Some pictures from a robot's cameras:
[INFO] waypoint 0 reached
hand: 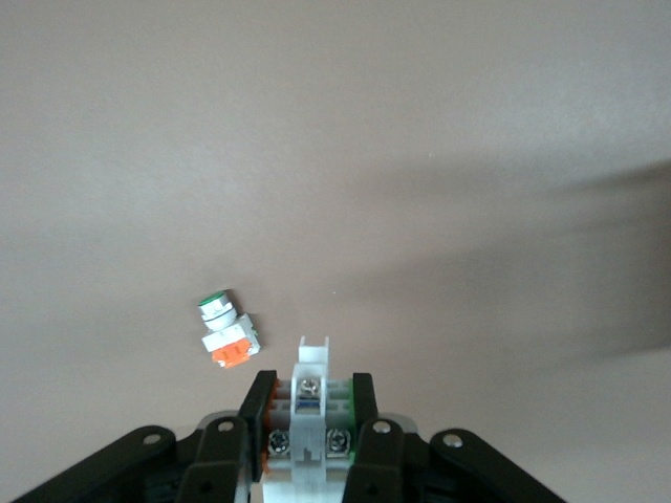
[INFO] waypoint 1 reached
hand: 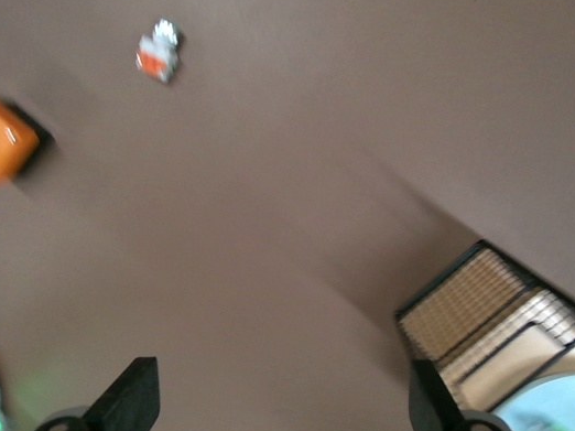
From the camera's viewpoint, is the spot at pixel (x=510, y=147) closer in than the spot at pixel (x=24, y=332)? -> Yes
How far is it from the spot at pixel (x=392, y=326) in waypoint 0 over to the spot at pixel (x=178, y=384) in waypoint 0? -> About 214 mm
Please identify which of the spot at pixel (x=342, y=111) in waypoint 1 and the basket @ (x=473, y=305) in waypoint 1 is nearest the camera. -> The basket @ (x=473, y=305) in waypoint 1
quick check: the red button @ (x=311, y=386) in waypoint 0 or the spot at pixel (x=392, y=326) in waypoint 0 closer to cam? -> The red button @ (x=311, y=386) in waypoint 0
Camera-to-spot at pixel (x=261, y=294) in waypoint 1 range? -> About 590 mm
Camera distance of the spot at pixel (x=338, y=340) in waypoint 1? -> About 591 mm
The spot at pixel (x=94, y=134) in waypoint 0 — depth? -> About 346 mm
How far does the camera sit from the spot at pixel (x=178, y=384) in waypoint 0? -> About 393 mm
